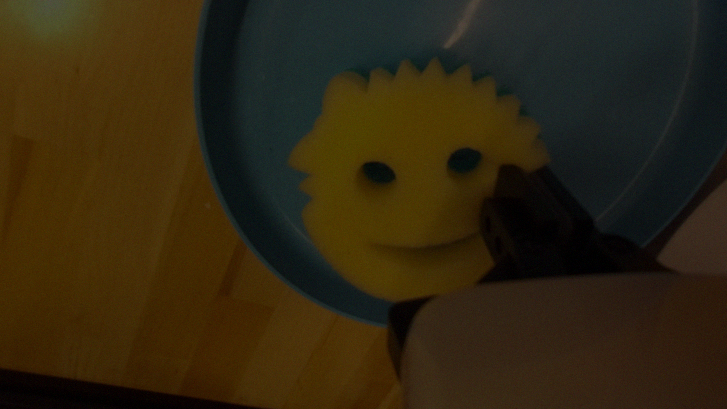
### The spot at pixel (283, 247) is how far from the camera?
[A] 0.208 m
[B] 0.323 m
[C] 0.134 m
A

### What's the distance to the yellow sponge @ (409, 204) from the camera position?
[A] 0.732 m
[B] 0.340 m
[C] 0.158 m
C

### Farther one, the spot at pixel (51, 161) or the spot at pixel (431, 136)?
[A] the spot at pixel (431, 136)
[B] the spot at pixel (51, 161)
B

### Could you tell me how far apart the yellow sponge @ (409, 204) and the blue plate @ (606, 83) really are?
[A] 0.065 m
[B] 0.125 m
B

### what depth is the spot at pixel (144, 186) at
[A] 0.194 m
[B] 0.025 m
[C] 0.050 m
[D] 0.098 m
A

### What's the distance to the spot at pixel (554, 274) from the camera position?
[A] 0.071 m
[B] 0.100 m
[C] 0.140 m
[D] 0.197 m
B

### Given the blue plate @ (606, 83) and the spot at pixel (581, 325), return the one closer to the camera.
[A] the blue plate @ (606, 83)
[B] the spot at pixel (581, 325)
B

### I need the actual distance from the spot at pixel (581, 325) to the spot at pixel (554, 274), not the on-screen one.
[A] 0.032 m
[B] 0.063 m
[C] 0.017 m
A

